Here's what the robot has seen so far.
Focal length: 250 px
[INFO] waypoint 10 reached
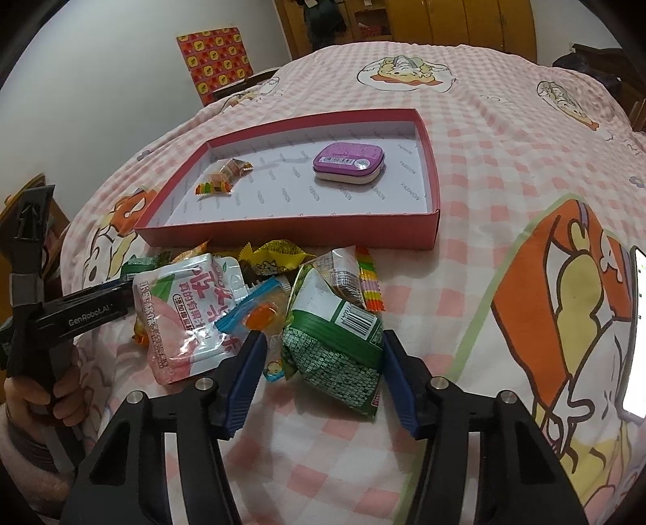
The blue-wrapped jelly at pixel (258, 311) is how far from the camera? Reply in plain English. The depth is 4.9 inches.
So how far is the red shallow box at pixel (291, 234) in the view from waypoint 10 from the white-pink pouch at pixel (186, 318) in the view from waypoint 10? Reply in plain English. Around 3.3 inches.
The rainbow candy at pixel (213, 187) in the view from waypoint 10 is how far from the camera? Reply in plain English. 9.3 inches.
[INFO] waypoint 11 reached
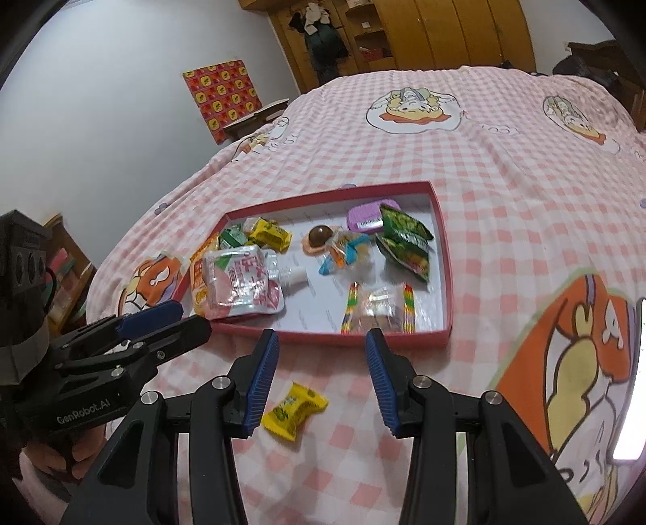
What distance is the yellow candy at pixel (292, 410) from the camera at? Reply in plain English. 5.9 inches from the camera.
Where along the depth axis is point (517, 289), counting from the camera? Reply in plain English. That's 6.1 inches.
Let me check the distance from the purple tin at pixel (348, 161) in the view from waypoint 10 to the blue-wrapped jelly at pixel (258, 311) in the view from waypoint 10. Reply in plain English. ~5.5 inches
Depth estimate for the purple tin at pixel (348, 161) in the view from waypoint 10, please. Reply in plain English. About 7.5 inches.
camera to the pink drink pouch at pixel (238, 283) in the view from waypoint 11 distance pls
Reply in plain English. The pink drink pouch at pixel (238, 283) in the view from waypoint 11 sits about 8.5 inches away.
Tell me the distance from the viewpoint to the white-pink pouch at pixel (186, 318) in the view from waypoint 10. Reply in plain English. That's 4.8 inches.
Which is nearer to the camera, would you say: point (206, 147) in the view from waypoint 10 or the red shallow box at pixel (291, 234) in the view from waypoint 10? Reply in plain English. The red shallow box at pixel (291, 234) in the view from waypoint 10, by the look of it.
